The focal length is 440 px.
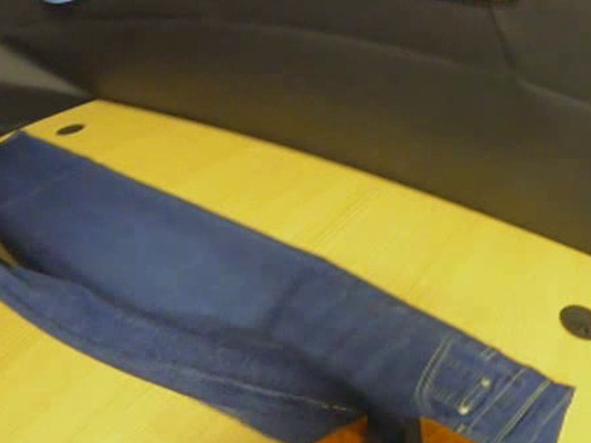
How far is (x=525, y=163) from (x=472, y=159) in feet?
0.189

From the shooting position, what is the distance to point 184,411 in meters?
0.272

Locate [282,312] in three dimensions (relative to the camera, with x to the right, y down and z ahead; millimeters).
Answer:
(-13, 87, 350)

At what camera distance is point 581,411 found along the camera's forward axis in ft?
0.869

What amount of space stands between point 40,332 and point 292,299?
0.242m

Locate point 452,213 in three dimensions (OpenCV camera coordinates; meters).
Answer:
(0.188, -0.013, 0.483)

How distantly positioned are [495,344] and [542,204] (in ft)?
0.607

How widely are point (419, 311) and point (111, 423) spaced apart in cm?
27.5

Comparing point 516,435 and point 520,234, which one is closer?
point 516,435

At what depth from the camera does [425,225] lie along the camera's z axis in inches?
18.50

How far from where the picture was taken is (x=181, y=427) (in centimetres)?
26.1

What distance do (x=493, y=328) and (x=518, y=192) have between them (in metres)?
0.172

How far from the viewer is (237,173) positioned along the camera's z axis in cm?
55.6

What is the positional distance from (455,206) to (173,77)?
45.7 centimetres

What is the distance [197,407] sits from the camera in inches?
10.83

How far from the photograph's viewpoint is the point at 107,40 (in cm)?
59.5

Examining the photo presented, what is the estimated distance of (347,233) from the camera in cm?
46.2

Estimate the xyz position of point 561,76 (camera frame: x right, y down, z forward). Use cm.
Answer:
(20.5, -14.3, 27.5)

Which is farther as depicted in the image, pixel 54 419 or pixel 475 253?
pixel 475 253

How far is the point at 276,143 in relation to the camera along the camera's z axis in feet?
1.964

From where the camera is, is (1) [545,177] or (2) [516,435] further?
(1) [545,177]
